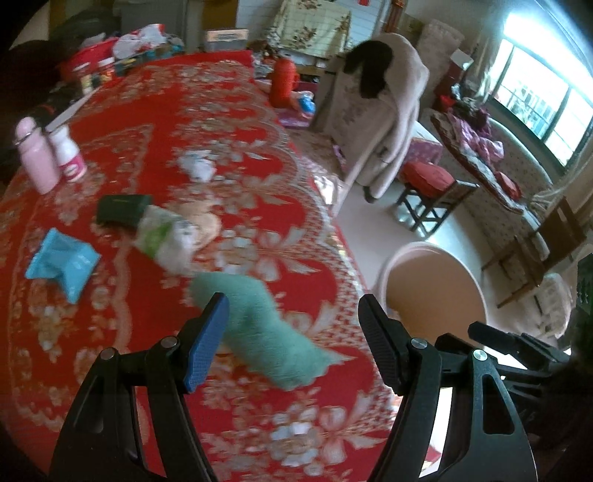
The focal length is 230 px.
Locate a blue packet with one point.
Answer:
(63, 263)

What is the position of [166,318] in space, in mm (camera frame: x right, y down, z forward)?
(-124, 74, 189)

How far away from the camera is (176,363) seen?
65mm

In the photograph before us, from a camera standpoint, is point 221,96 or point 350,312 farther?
point 221,96

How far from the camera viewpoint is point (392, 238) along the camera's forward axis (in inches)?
51.63

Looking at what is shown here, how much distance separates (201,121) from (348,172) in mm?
568

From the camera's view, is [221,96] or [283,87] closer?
[221,96]

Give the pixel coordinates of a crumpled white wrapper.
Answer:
(166, 237)

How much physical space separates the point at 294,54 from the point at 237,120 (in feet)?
8.226

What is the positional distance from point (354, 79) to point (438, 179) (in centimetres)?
84.9

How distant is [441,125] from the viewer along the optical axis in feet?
5.863

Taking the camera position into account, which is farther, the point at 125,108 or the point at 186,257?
the point at 125,108

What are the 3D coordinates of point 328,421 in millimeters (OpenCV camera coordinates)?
(32, 164, 160)

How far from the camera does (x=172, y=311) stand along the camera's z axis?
195 millimetres

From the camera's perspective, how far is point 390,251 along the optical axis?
125.3 cm

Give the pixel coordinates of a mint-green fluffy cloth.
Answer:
[267, 333]

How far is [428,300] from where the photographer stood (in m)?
0.444

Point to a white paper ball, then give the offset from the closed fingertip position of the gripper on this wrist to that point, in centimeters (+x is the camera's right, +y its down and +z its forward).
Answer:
(198, 167), offset (-12.6, -13.5, 14.5)

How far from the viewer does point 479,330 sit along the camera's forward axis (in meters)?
0.153

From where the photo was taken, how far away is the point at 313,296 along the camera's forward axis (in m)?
0.231

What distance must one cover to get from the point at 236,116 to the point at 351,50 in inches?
23.65
